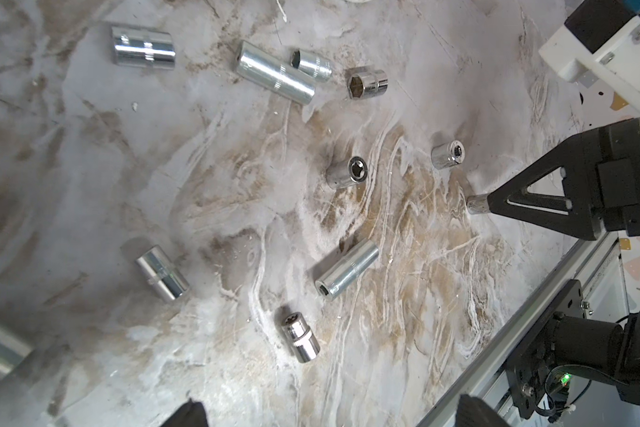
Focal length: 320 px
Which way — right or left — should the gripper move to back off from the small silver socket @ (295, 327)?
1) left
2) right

2)

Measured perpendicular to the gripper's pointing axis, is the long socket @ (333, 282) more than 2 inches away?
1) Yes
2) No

2)

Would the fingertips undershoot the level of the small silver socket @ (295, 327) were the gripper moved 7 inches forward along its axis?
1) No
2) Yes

1)

